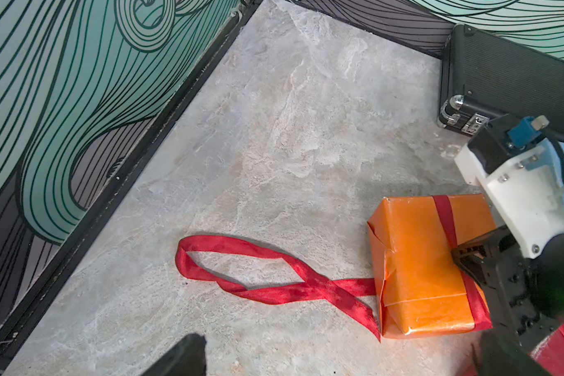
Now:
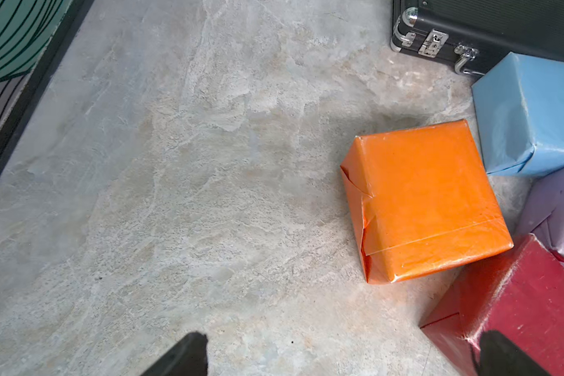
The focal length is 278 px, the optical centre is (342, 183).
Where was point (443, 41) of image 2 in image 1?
[484, 123]
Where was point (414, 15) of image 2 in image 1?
[460, 101]
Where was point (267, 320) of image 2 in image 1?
[314, 346]
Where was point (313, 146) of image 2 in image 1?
[366, 198]
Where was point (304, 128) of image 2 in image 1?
[360, 182]
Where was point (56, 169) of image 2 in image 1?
[168, 190]
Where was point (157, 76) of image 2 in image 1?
[250, 129]
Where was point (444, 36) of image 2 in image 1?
[485, 119]
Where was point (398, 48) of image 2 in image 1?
[444, 124]
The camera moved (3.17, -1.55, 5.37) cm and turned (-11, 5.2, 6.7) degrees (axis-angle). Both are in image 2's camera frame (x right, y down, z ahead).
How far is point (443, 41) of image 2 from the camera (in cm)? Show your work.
Same point in image 1: (484, 123)
Lens distortion: small, but non-square pixels can throw off triangulation
Depth ≈ 38.1 cm
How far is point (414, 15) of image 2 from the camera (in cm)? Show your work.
Same point in image 1: (460, 101)
Lens distortion: small, but non-square pixels can throw off triangulation
Depth ≈ 36.0 cm
